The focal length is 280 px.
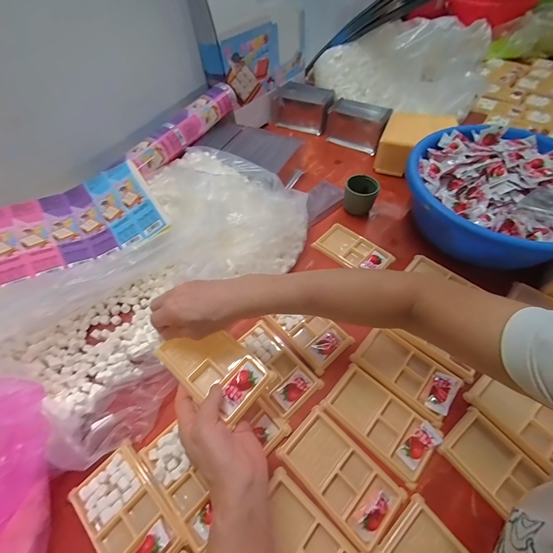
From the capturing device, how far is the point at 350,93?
77.5cm

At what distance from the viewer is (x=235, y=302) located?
308mm

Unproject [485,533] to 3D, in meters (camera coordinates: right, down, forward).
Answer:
(0.235, 0.288, 0.316)

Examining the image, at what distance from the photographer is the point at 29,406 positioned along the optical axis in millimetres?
312

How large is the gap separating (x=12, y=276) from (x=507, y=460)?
0.702 m

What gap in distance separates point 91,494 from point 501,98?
130.8cm

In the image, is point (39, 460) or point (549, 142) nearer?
point (39, 460)

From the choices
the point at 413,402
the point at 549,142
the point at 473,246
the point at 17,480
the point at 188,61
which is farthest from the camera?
the point at 188,61

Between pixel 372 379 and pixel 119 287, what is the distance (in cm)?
42.5

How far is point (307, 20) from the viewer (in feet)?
3.503

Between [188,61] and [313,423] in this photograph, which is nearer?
[313,423]

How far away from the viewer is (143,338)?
43.3cm

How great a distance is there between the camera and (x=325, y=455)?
13.93 inches

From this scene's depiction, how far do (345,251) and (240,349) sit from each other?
294mm

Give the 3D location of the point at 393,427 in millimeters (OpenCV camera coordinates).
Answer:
(151, 195, 365)

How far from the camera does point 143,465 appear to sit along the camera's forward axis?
35.3cm

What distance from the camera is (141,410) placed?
0.391m

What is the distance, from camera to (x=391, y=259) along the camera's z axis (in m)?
0.527

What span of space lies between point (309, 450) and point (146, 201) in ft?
1.483

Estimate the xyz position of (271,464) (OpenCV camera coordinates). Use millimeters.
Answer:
(-6, 239, 358)

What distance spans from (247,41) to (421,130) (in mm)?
446

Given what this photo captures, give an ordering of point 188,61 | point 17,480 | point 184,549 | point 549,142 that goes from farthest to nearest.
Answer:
point 188,61, point 549,142, point 184,549, point 17,480

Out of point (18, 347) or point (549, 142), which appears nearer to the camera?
point (18, 347)
